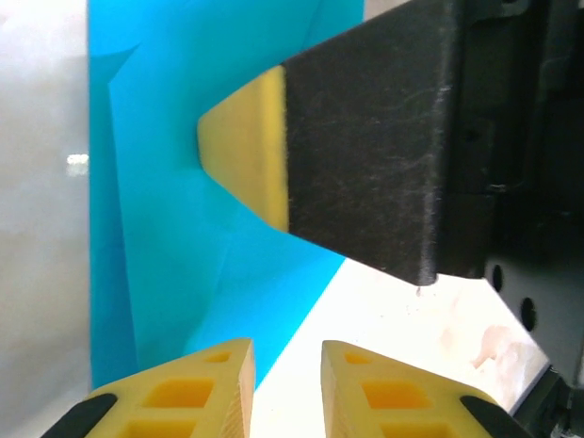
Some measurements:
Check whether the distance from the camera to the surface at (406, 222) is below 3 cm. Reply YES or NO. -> NO
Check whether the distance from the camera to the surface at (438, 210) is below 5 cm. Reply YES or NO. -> NO
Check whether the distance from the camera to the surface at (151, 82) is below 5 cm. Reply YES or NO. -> NO
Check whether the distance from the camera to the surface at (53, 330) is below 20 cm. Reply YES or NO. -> YES
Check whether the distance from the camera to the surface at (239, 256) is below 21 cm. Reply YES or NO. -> YES
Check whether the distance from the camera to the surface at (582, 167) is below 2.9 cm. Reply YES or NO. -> NO
